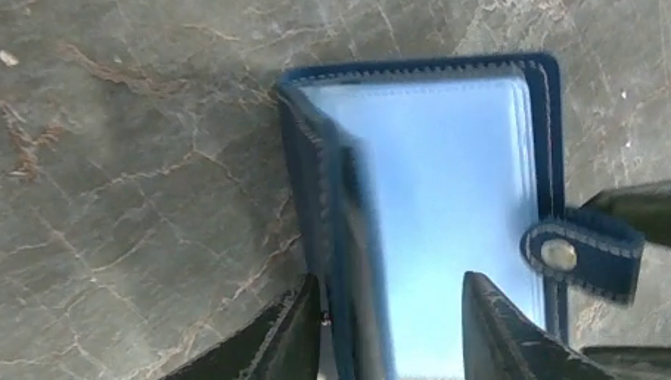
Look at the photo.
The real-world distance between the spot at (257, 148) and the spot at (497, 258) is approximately 7.5 centimetres.
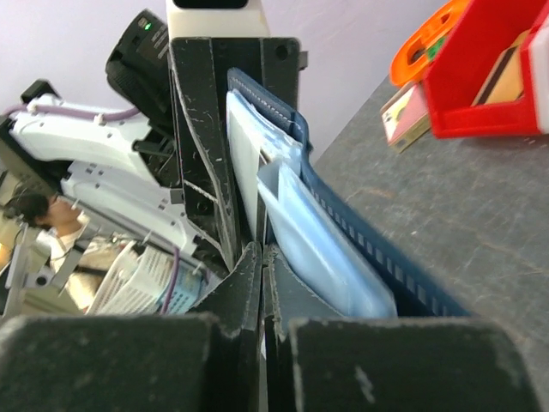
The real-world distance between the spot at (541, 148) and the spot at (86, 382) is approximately 38.0 centimetres.
